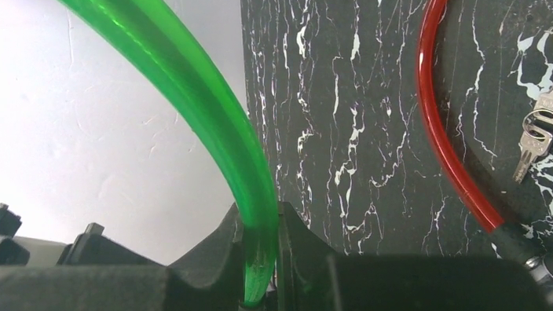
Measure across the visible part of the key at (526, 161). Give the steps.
True size: about 3.8 cm
Edges: (517, 181), (541, 129)
Size in pixels = sqrt((541 - 517)^2 + (181 - 129)^2) = 57 px
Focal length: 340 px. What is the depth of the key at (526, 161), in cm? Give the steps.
Distance from the camera = focal length * true size / size in pixels = 340 * 3.8 / 57 = 22.7 cm
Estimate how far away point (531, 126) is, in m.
0.21
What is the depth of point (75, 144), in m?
0.69
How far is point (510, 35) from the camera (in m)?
0.22
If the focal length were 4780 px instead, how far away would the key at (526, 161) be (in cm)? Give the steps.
Distance from the camera = focal length * true size / size in pixels = 4780 * 3.8 / 57 = 318.7 cm
